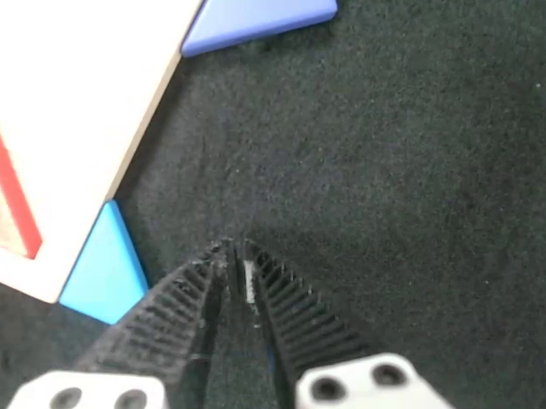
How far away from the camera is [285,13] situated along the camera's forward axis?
116mm

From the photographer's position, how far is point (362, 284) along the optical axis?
138mm

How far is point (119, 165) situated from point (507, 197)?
0.129 m

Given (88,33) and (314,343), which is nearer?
(314,343)

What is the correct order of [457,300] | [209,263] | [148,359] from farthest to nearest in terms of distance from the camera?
[457,300], [209,263], [148,359]

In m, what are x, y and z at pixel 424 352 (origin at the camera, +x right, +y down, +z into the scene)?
(0.054, 0.053, 0.142)

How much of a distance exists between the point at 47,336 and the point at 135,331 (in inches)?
2.30

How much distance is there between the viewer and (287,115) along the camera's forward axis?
0.130 metres

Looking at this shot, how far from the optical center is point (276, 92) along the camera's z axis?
0.129m

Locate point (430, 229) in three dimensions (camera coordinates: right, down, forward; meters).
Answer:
(0.054, 0.009, 0.137)

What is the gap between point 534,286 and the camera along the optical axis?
14.2cm

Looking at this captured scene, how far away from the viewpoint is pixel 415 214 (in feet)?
0.447

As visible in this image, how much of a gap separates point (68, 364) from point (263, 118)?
0.104 m

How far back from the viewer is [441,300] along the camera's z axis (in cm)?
14.0

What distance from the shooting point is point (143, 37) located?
116 millimetres

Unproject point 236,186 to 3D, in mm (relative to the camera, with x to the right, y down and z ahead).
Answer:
(-12, -6, 131)

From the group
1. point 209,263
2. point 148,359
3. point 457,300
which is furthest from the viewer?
point 457,300

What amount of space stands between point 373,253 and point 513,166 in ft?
0.185

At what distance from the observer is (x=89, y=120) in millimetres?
118

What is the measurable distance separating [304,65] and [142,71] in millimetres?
51

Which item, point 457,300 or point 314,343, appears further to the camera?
point 457,300

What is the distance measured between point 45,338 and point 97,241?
4.0 centimetres

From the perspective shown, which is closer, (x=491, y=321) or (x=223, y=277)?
(x=223, y=277)
